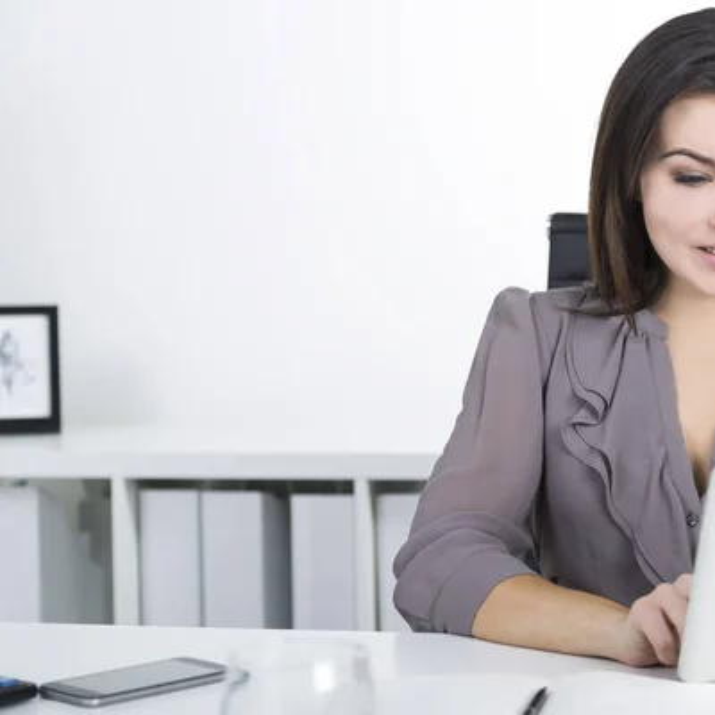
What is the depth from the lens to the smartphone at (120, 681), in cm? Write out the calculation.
Edge pixels: (47, 699), (223, 665)
Physical size across the view: about 13.9 cm
Size in the image = sqrt((223 - 47)^2 + (699 - 665)^2) = 179 px
Focal length: about 2290 px
Distance from the camera = focal length * physical size / size in the image = 2290 * 13.9 / 179 = 177.8 cm
